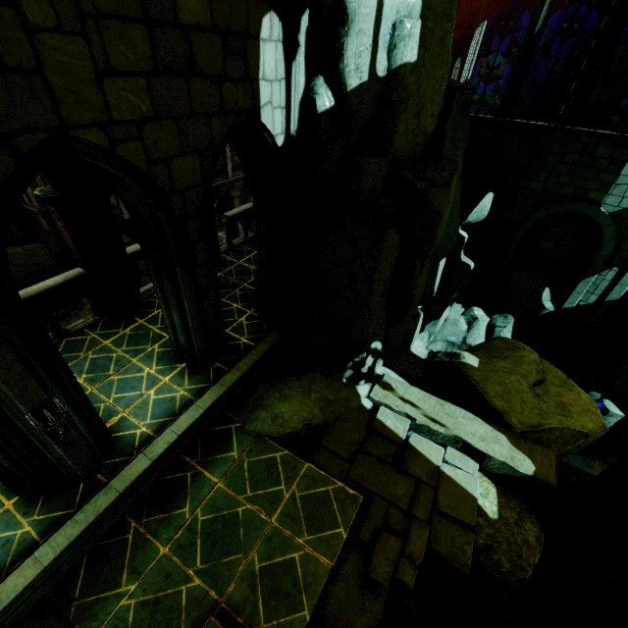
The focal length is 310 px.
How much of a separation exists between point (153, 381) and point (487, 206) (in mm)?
15672

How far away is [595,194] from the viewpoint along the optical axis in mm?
13367

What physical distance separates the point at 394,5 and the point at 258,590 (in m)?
9.45

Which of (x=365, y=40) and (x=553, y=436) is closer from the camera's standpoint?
(x=365, y=40)

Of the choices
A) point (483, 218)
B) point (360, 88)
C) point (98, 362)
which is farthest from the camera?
point (483, 218)

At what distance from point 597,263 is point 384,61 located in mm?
14879

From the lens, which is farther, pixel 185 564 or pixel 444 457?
pixel 444 457

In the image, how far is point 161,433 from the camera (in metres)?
5.79

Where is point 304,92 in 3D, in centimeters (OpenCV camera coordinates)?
(-18, -436, 618)

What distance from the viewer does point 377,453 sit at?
20.4 ft

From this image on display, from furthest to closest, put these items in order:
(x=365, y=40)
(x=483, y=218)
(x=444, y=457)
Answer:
(x=483, y=218), (x=444, y=457), (x=365, y=40)

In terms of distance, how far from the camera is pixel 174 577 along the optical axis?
447 centimetres

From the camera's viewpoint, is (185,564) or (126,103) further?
(185,564)

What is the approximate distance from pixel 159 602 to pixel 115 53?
6.81 metres

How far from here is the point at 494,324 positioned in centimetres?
1731

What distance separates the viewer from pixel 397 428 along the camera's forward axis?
6617 mm

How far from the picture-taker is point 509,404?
6984 millimetres

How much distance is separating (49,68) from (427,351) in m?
9.04

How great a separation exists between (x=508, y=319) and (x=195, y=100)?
17853 mm

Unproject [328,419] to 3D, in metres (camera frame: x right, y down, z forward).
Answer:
(0.30, 2.25, 6.70)

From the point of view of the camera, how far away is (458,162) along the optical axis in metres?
9.34

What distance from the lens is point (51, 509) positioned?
4770 mm

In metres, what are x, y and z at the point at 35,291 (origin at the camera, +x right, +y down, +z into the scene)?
(-5.94, -0.47, 6.70)
